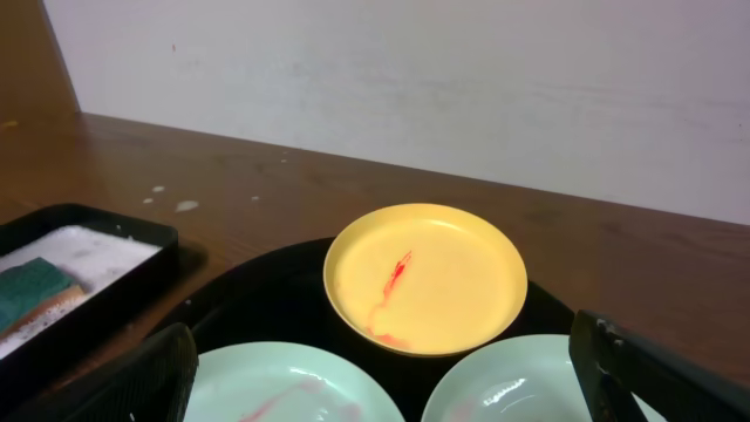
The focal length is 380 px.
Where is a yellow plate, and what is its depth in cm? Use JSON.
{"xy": [425, 271], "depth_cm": 36.1}
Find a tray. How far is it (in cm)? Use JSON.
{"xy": [264, 304], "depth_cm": 34.3}
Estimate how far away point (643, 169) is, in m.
0.538
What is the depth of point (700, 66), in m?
0.468
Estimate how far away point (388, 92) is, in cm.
58.1
